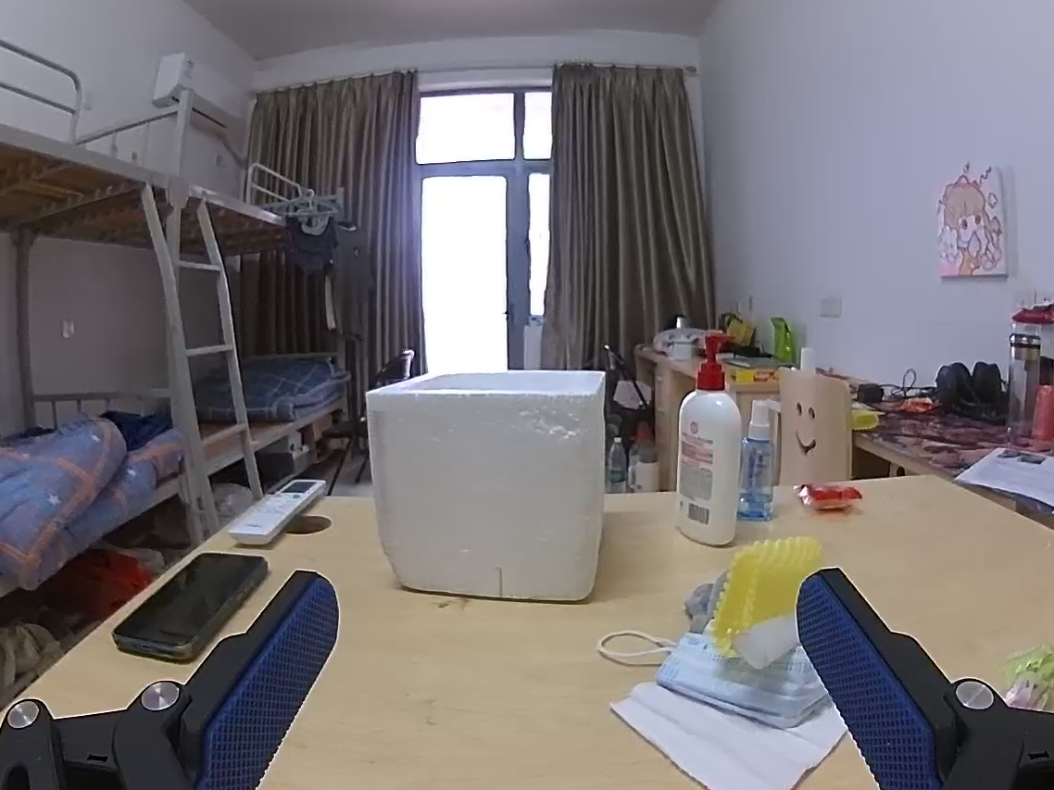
<question>If the arm slides the lotion bottle located at (708, 456) to the right in the image, does that move it toward or away from the white remote?</question>
<answer>Away from.</answer>
<question>Counting items across the picture from one side, which side, right or left, should you count from for the black phone to be counted before the lotion bottle located at (708, 456)?</question>
<answer>Left.</answer>
<question>Pulled directly away from the camera, would the black phone lead the way ahead of the lotion bottle located at (708, 456)?</question>
<answer>No.</answer>
<question>Picture this frame reflected across its vertical center line. On which side of the blue spray bottle located at (755, 460), right or left, does the white remote land?</question>
<answer>Right.</answer>
<question>In a mirror-image copy of this photo, is the black phone to the right or left of the red packet located at (830, 496)?</question>
<answer>Right.</answer>
